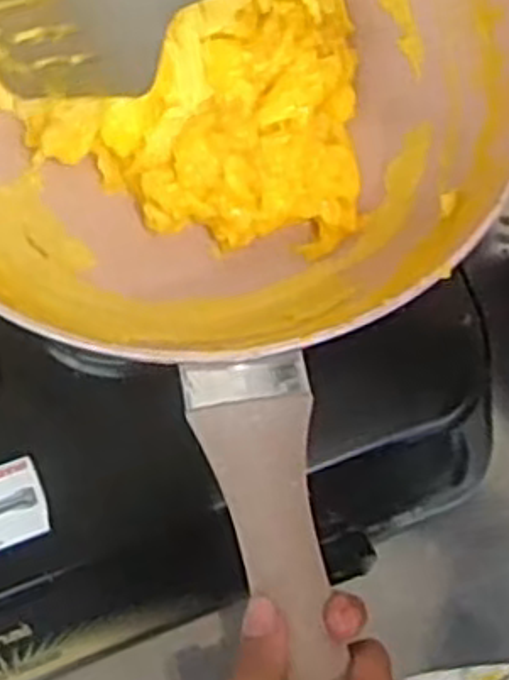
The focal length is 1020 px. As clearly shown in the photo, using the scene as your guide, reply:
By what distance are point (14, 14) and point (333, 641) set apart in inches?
11.91

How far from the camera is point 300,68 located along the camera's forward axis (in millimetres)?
491

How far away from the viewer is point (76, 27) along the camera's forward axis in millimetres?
446

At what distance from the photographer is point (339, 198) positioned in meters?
0.494

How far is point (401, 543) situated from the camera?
61.8 cm

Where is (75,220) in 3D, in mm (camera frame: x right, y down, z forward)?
(-90, -60, 503)

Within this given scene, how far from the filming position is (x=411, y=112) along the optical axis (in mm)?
522

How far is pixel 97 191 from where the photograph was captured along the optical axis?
0.503m

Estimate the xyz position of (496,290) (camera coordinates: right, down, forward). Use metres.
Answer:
(0.159, -0.034, 0.682)

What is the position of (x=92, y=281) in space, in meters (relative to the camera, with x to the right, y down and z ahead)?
(-0.081, -0.029, 0.506)

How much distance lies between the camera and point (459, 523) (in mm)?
616

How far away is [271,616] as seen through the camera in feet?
1.209

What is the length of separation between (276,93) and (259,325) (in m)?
0.116

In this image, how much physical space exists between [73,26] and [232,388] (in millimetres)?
176

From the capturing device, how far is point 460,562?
2.012 feet
